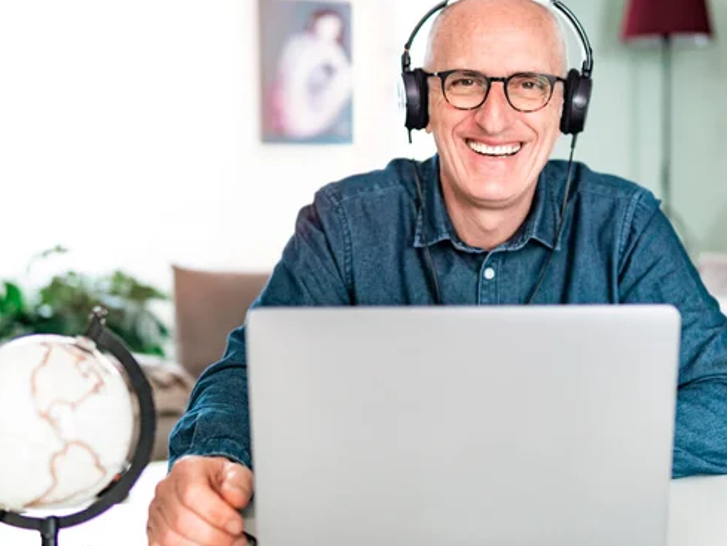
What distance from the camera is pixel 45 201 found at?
4.83 meters

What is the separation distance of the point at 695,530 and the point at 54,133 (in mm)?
4209

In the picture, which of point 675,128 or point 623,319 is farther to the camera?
point 675,128

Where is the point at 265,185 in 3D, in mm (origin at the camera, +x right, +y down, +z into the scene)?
(-447, -400, 5166)

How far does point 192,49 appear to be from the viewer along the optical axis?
5.07 meters

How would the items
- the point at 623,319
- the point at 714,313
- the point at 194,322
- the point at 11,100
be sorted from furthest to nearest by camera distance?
the point at 11,100
the point at 194,322
the point at 714,313
the point at 623,319

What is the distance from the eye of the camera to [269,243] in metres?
5.21

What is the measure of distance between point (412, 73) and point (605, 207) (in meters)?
0.34

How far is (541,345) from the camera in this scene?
0.86 m

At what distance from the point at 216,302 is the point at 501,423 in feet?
8.94

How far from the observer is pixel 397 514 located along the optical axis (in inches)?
35.5

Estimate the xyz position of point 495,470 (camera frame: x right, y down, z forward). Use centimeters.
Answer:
(10, 16, 89)

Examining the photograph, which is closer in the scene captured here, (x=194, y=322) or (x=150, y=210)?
(x=194, y=322)

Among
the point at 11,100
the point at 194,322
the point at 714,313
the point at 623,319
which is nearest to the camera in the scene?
the point at 623,319

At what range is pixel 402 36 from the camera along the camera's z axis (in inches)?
212

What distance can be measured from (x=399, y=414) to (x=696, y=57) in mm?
4243

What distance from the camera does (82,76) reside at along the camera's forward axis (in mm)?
4902

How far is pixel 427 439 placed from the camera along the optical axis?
2.89 ft

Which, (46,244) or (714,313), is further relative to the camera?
(46,244)

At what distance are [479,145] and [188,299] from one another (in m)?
2.11

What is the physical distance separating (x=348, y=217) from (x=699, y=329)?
51cm

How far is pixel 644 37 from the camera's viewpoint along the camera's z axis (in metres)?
4.50

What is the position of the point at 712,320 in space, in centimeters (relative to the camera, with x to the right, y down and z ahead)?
(46, 6, 147)
